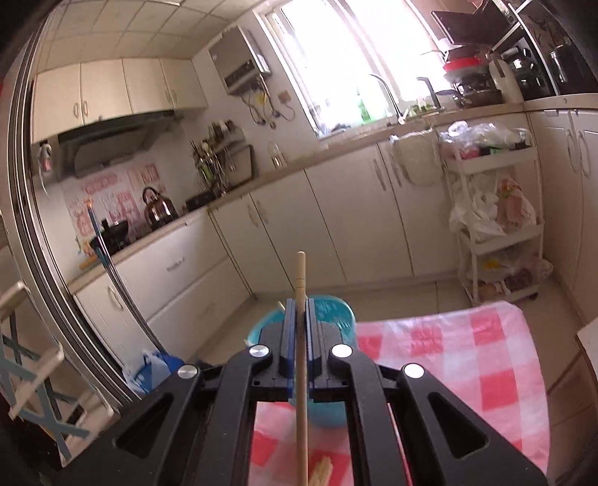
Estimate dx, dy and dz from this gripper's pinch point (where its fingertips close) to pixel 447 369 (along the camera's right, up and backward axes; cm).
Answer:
(21.5, -13.9, -12.4)

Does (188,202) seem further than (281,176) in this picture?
Yes

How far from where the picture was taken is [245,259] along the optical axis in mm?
1523

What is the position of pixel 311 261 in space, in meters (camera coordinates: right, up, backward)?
(0.062, -0.066, -1.300)

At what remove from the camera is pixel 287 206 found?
119.7 centimetres

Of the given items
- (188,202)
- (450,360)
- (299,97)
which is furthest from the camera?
(188,202)

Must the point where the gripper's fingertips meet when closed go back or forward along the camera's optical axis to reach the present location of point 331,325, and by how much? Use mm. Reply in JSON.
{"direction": "back", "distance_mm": 31}

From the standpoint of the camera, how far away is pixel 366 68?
1159 millimetres

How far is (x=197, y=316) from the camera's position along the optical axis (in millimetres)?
1252

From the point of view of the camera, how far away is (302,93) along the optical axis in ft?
4.582

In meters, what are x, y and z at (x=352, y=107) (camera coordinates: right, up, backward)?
(0.353, 0.975, -1.327)

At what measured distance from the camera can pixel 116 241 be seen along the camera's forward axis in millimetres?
1027

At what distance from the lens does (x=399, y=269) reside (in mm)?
1091

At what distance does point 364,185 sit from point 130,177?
1.740 meters

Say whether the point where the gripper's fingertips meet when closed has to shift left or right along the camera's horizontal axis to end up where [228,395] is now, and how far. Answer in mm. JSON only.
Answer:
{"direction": "left", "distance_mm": 23}

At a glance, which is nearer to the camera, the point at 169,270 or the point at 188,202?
the point at 169,270

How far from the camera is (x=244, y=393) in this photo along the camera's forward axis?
0.194ft

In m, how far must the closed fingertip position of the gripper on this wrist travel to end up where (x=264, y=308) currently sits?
1.473

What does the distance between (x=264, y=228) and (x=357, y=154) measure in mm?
681

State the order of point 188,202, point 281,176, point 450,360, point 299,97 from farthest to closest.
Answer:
point 188,202, point 299,97, point 281,176, point 450,360

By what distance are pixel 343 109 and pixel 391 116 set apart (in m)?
0.352

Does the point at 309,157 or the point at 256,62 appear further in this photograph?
the point at 256,62

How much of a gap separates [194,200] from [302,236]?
96.2 cm

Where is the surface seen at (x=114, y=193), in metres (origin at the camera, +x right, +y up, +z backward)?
(-1.426, 0.436, -1.286)

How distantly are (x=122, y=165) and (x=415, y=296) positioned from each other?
2228mm

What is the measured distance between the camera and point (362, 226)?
1071 mm

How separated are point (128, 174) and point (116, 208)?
309 mm
